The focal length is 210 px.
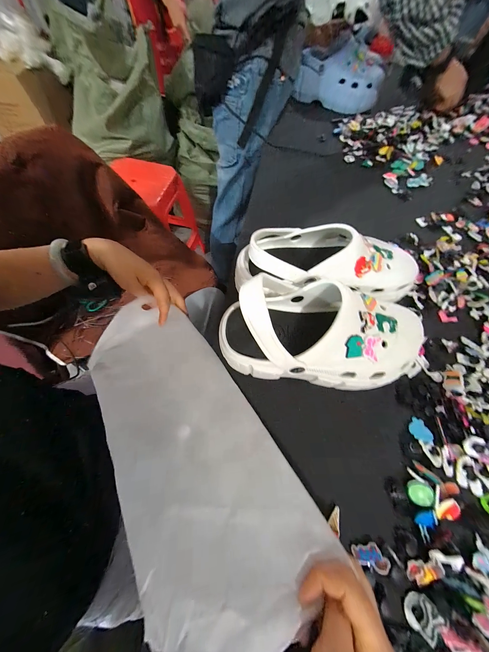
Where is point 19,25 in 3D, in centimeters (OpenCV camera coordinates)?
(-124.2, -166.2, 117.1)

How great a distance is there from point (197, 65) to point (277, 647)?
3.449ft

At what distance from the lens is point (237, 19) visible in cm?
46.4

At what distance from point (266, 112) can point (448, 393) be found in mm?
746

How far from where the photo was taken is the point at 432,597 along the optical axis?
204 millimetres

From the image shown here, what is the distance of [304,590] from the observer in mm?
168

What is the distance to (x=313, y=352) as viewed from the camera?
0.714 ft

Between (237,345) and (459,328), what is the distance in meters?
0.374

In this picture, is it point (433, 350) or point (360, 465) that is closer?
point (360, 465)

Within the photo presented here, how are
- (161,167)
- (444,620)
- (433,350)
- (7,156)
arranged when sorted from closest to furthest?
(444,620) → (433,350) → (7,156) → (161,167)

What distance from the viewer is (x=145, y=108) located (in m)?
1.117

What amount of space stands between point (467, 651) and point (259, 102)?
0.951 meters

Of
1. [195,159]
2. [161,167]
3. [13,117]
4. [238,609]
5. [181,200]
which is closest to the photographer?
[238,609]

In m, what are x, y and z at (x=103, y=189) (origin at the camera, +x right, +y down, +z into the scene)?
(-0.420, -0.406, 0.630)

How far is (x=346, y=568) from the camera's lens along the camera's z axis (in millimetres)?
172

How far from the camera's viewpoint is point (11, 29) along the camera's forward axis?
3.839 ft

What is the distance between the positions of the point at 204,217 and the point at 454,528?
1.438 metres

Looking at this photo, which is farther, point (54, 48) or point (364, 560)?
point (54, 48)

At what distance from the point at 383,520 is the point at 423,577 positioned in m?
0.048

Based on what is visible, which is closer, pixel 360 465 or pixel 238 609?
pixel 238 609

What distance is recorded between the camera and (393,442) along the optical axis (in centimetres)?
26.5

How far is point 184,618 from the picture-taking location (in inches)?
6.20

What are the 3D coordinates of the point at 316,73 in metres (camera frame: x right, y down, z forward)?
(0.200, -0.701, 0.588)
